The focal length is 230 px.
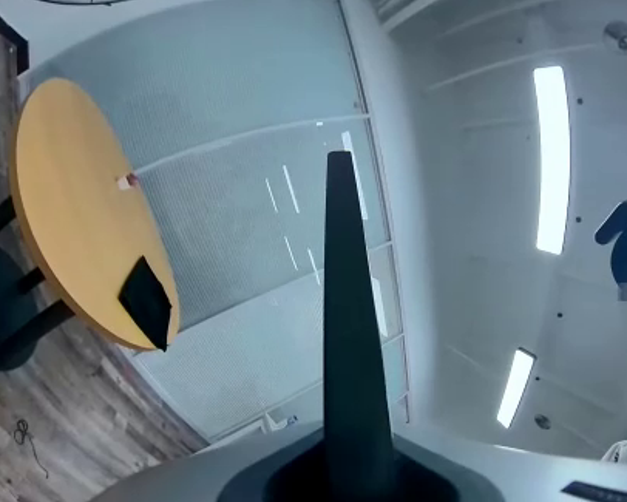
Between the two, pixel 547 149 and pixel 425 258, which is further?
pixel 425 258

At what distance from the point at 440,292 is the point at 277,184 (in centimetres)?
222.2

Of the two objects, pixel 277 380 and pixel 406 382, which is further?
pixel 406 382

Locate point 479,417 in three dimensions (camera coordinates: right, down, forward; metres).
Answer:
(2.826, 2.772, 2.679)

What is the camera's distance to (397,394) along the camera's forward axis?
2614 millimetres

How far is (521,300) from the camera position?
6.713 feet

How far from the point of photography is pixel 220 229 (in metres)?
1.630

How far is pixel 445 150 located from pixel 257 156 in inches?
73.90

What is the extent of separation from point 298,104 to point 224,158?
0.662 m

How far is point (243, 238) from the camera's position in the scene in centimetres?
169.4

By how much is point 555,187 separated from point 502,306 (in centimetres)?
188.0

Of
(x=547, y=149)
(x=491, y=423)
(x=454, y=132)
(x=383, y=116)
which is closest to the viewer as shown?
(x=547, y=149)

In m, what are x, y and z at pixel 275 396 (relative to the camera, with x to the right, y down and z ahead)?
(-0.403, 1.351, 1.939)

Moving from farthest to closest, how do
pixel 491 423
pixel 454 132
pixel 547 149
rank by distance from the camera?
1. pixel 491 423
2. pixel 454 132
3. pixel 547 149

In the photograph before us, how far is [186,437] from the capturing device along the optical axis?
4.880 ft

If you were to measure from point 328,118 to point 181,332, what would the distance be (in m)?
1.949

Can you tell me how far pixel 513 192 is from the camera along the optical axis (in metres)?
1.968

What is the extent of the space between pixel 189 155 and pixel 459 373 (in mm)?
4377

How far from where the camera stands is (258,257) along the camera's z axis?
5.736ft

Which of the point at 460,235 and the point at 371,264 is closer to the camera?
the point at 371,264

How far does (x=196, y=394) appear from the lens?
5.469 feet

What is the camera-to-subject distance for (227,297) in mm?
1697

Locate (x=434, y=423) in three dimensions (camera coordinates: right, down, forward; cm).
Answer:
(231.5, 331.0, 330.5)
